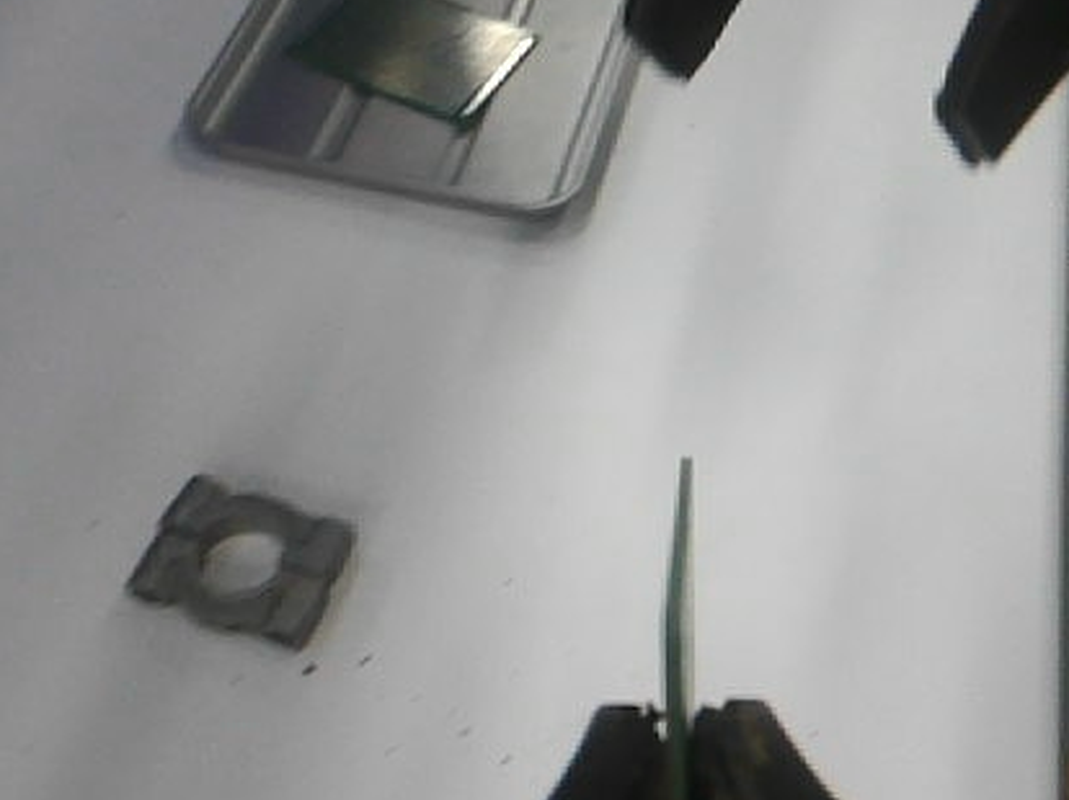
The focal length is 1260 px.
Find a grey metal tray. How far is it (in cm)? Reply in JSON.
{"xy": [269, 112], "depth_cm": 47.5}
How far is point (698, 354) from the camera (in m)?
0.43
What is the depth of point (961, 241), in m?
0.47
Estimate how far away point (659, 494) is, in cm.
40.0
